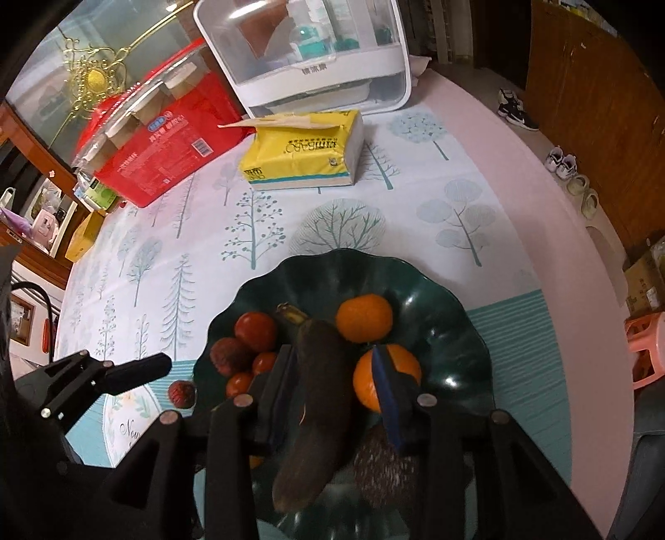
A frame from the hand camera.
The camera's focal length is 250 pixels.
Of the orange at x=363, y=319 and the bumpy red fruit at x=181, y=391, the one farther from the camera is the bumpy red fruit.
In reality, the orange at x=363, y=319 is 4.0 cm wide.
